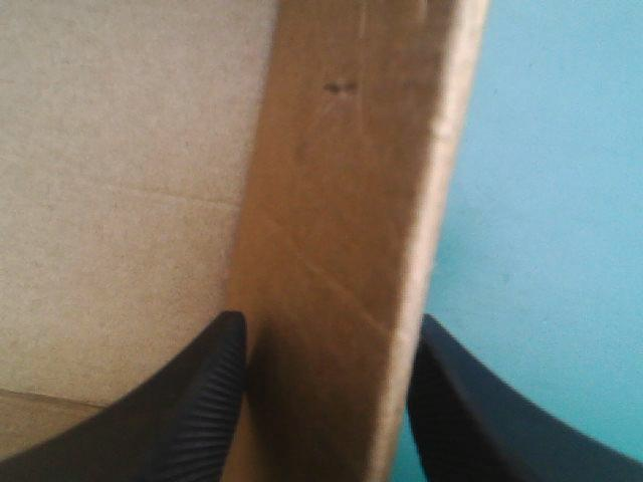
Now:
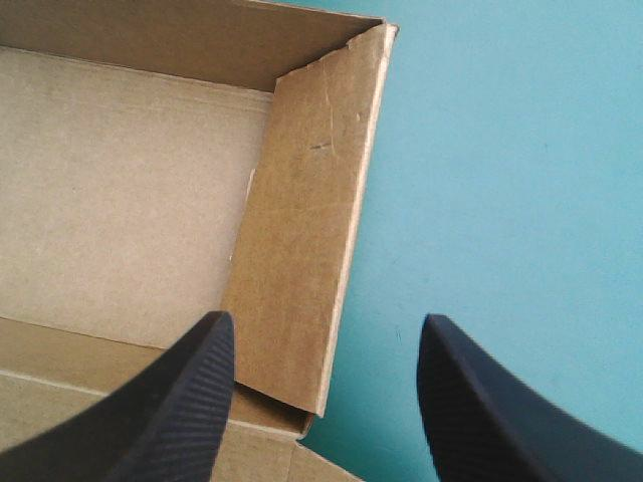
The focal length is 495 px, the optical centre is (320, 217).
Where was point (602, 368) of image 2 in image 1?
out of view
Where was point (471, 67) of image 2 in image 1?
out of view
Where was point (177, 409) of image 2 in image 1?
on the gripper
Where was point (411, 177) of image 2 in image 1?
[487, 77]
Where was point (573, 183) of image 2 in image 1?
out of view
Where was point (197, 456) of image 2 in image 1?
on the gripper
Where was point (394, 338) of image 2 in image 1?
hidden
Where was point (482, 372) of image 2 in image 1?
on the gripper
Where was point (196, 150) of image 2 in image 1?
[42, 33]
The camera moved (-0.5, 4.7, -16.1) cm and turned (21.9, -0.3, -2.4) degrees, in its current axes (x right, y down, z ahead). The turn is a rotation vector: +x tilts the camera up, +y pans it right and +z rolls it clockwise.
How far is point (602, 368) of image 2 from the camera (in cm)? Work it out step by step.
Same point in image 1: out of view, so can't triangulate
Estimated depth ≈ 29.9 cm
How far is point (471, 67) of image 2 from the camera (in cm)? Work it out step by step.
Same point in image 1: out of view, so can't triangulate
Estimated depth ≈ 34.3 cm
